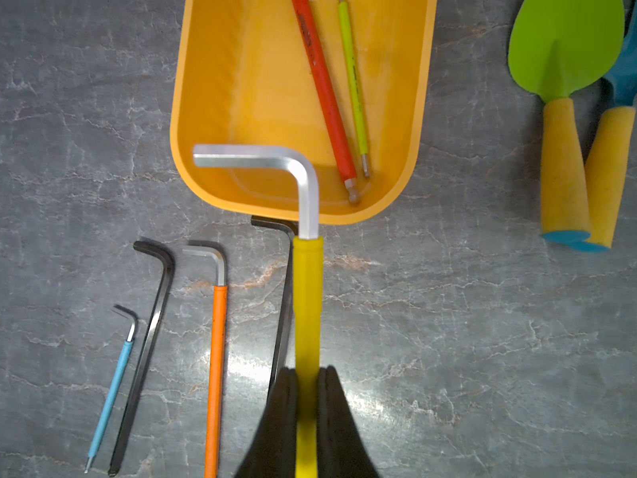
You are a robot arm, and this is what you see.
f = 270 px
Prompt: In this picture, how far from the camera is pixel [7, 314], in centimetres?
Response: around 24.4 centimetres

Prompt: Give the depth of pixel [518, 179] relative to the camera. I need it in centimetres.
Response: around 23.5 centimetres

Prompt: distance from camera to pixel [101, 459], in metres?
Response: around 0.242 metres

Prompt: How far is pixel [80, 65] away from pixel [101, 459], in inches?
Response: around 13.9 inches

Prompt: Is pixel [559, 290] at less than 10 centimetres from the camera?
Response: no

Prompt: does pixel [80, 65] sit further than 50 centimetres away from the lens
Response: no

